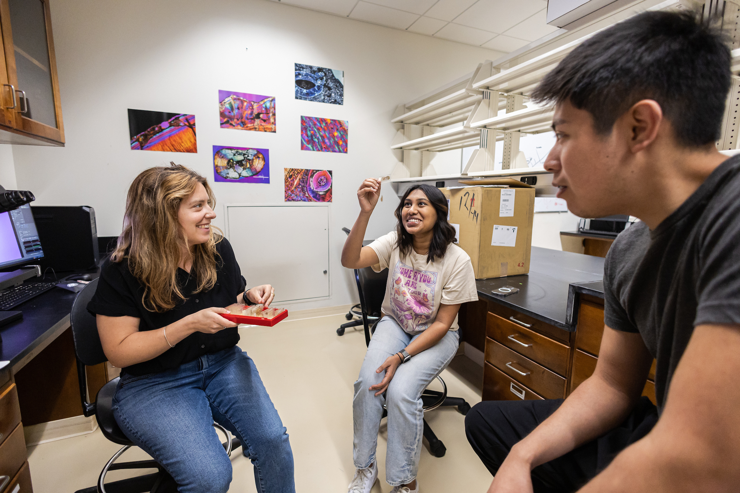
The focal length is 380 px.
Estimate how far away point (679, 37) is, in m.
0.689
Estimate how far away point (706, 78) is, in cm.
68.5
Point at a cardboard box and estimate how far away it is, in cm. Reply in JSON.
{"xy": [494, 225], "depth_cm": 184.8}
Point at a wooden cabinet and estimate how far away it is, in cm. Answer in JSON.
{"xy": [542, 354], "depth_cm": 146.1}
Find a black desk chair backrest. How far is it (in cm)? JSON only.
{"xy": [86, 341], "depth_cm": 123.9}
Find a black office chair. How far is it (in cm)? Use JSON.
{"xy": [373, 305], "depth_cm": 192.1}
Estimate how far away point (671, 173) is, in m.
0.704
